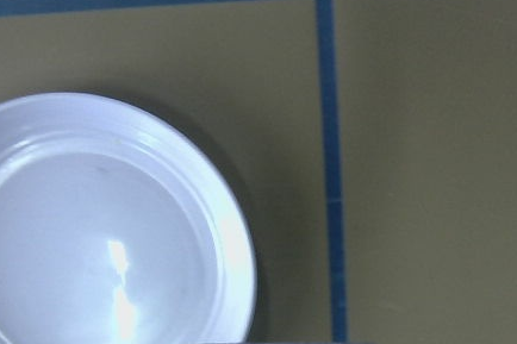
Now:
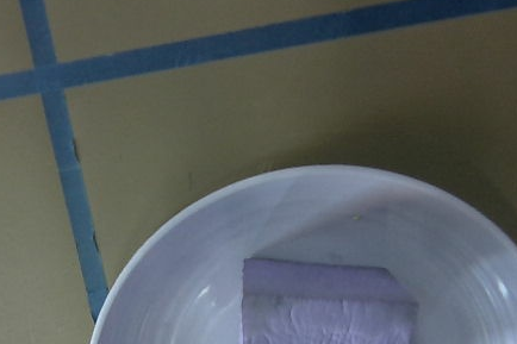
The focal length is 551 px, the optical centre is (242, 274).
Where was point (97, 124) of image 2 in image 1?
out of view
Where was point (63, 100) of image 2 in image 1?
out of view
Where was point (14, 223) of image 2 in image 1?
out of view
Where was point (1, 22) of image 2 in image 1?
out of view
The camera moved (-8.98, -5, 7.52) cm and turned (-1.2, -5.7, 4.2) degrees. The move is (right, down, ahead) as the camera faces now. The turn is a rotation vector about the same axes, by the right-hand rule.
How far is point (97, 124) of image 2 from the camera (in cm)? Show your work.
Match in image 1: out of view, so can't triangulate
Estimated depth ≈ 24.5 cm
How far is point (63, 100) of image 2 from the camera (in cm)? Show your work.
Match in image 1: out of view, so can't triangulate
Estimated depth ≈ 24.4 cm
